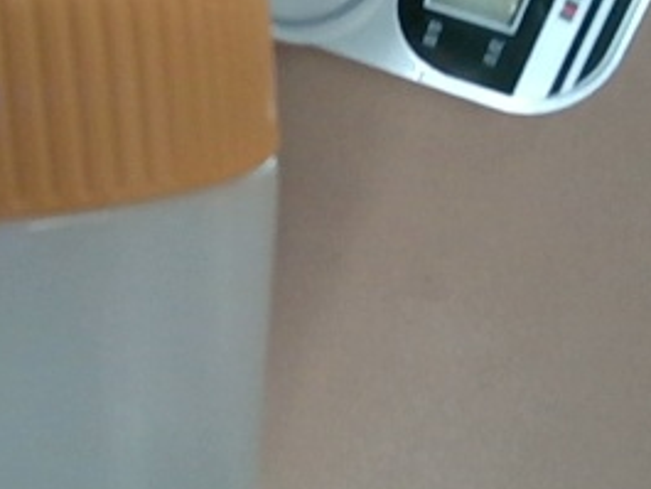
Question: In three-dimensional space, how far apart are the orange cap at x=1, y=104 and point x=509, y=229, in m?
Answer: approx. 0.214 metres

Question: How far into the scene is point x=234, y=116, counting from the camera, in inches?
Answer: approx. 3.1 inches

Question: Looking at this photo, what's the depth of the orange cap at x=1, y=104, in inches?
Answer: approx. 2.6 inches

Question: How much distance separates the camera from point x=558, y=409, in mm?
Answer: approx. 291 millimetres

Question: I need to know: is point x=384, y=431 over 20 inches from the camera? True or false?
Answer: false

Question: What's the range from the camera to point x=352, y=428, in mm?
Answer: approx. 303 millimetres

